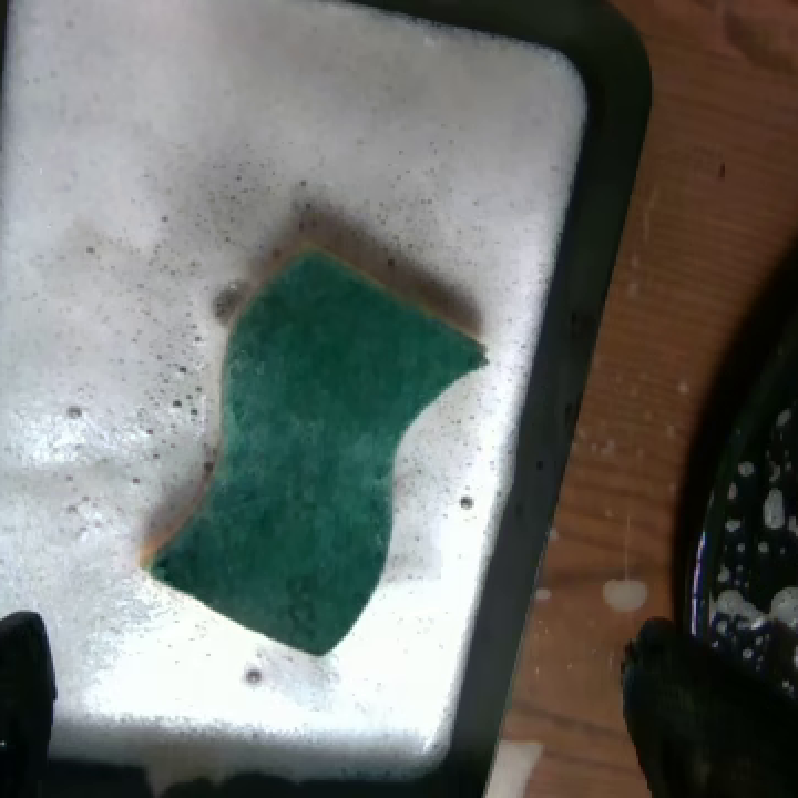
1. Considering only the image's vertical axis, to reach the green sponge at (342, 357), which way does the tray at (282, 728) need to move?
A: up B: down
A
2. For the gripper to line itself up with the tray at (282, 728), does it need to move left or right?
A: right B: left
B
